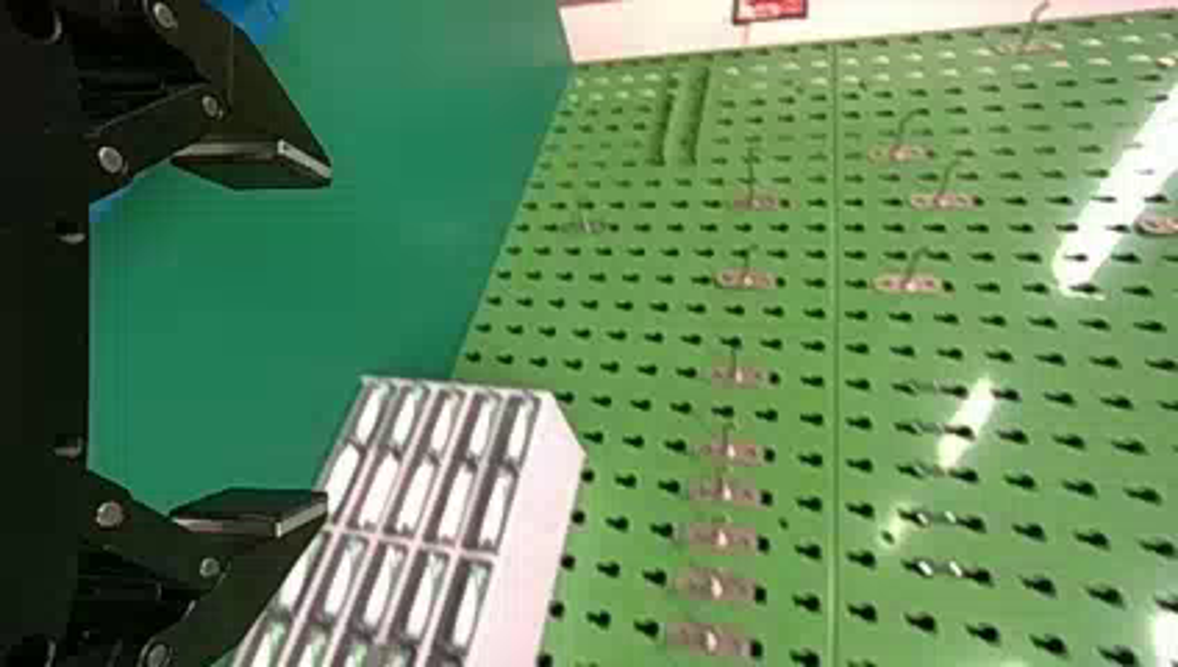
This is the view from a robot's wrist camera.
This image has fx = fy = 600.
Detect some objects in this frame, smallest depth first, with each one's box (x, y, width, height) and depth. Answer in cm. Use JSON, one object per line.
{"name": "white compartment box", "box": [233, 378, 350, 289], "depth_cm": 52.8}
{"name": "metal pegboard hook", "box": [672, 559, 86, 44], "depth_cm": 60.7}
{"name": "metal pegboard hook", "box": [664, 495, 97, 69], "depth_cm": 63.5}
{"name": "green pegboard", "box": [456, 11, 722, 656], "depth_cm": 71.2}
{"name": "metal pegboard hook", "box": [711, 342, 59, 47], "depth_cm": 73.4}
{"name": "metal pegboard hook", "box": [875, 247, 70, 48], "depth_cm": 75.0}
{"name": "metal pegboard hook", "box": [717, 245, 58, 44], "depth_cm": 80.9}
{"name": "metal pegboard hook", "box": [911, 156, 64, 55], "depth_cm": 81.4}
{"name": "metal pegboard hook", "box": [870, 108, 58, 53], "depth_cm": 88.9}
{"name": "metal pegboard hook", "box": [733, 145, 45, 66], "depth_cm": 89.2}
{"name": "metal pegboard hook", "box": [567, 195, 39, 38], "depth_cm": 94.6}

